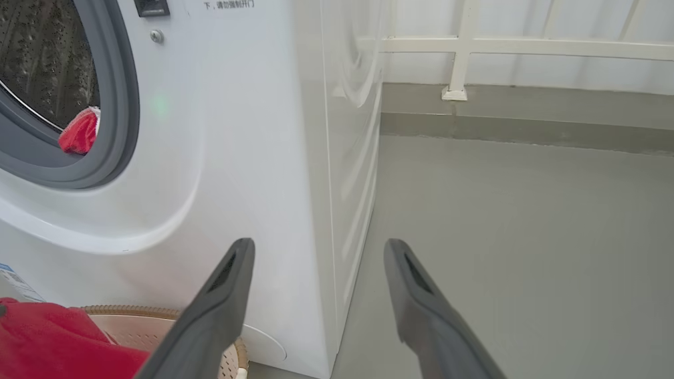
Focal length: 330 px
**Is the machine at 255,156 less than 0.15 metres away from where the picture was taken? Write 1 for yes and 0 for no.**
0

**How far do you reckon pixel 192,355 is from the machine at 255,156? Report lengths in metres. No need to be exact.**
0.18 metres

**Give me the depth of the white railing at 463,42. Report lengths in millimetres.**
1044 millimetres

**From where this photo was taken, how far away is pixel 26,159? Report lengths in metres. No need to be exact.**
0.33 metres

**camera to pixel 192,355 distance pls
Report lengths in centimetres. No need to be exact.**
6 centimetres

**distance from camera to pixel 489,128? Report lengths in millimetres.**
1009 millimetres

